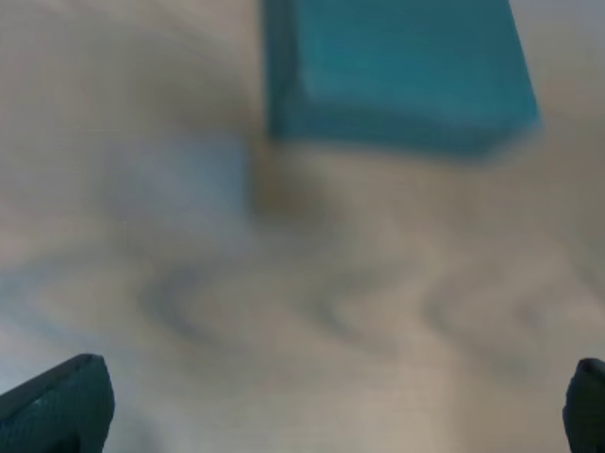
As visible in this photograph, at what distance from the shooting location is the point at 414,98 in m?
0.339

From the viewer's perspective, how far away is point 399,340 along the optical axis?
1.233 ft

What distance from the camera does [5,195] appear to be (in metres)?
0.321

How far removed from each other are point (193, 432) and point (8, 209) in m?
0.180

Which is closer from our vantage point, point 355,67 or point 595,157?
point 355,67

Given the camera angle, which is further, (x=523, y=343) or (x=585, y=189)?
(x=585, y=189)

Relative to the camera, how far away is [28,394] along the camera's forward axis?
0.257 ft

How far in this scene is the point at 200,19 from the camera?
1.328 feet

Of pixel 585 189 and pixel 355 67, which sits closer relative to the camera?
pixel 355 67

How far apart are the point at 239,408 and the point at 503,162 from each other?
325mm

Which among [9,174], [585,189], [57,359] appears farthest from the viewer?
[585,189]

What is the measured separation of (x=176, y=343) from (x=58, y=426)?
0.822ft

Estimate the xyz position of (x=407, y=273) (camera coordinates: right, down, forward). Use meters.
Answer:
(0.084, 0.038, 0.395)

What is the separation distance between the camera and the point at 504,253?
17.01 inches

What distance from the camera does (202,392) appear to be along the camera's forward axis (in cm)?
32.2

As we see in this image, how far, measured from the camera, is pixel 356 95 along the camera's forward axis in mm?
326

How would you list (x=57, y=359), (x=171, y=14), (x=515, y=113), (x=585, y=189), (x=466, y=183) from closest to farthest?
1. (x=57, y=359)
2. (x=515, y=113)
3. (x=171, y=14)
4. (x=466, y=183)
5. (x=585, y=189)

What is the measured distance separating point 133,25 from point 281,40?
0.384ft

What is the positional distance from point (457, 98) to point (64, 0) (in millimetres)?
299

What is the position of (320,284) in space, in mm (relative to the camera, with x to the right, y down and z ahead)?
(14, 42, 369)

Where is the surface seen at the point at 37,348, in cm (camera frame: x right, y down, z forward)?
(-15.4, 7.1, 30.2)

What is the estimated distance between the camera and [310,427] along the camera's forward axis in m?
0.336

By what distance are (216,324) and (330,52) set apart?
0.643 feet
